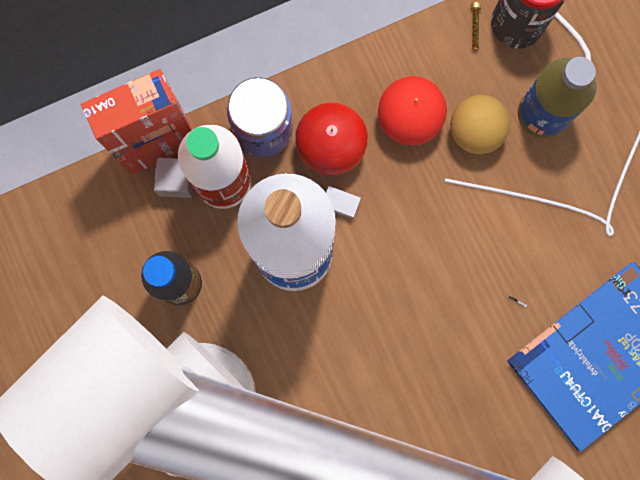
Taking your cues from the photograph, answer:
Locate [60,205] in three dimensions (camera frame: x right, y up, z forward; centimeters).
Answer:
(-29.9, 4.0, 107.0)

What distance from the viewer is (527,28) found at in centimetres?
102.4

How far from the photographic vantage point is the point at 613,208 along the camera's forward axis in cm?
106.9

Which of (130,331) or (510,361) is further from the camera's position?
(510,361)

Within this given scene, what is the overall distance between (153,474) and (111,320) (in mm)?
495

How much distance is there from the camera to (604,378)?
1.029 metres

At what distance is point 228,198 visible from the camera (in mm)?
1016

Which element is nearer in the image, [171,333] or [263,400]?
[263,400]

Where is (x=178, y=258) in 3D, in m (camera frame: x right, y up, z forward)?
(-0.146, -0.019, 0.955)

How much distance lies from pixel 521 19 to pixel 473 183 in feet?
0.626

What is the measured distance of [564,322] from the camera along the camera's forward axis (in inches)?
40.83

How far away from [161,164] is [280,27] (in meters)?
0.905

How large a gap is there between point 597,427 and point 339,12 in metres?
1.113

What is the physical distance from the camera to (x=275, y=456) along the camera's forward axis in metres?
0.638

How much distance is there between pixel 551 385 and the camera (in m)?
1.028

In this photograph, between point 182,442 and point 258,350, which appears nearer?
point 182,442

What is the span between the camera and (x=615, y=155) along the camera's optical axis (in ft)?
3.534

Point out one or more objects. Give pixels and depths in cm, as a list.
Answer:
- block (171, 179): 103.5 cm
- bolt (475, 25): 108.8 cm
